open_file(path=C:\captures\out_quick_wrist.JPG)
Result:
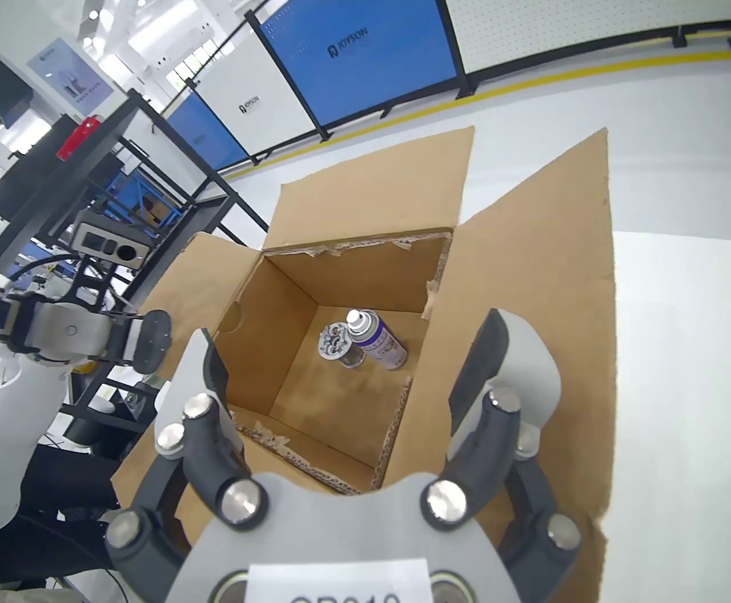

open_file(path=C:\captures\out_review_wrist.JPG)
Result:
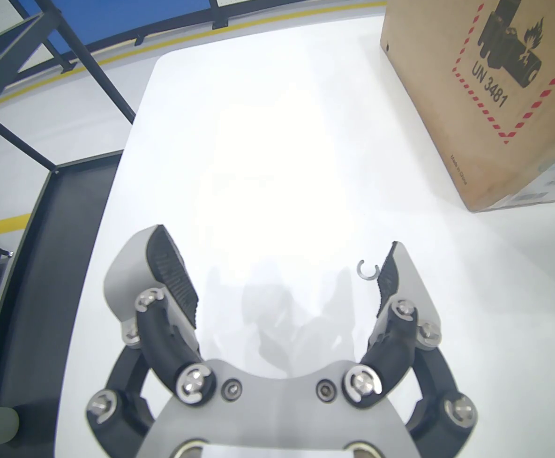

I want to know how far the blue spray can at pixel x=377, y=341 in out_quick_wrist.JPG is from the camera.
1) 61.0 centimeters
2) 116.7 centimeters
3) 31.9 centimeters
3

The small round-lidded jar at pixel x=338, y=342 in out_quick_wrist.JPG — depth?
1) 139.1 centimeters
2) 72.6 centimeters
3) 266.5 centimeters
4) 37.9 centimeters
4

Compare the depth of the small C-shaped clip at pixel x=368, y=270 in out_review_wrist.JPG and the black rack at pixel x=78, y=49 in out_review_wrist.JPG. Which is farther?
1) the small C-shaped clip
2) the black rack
2

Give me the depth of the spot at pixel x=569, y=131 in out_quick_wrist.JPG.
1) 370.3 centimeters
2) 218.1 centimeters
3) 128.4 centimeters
3

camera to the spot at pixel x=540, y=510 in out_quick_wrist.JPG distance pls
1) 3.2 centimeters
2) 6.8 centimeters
2

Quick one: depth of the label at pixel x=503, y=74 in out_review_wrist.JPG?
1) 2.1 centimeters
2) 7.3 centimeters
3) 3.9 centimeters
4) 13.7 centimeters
4

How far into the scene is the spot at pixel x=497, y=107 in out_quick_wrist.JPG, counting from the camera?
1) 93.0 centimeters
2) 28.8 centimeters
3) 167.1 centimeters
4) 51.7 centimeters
3

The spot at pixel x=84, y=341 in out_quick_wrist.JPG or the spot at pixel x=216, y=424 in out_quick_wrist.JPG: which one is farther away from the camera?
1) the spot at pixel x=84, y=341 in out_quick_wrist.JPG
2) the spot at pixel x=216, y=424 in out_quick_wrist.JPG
1

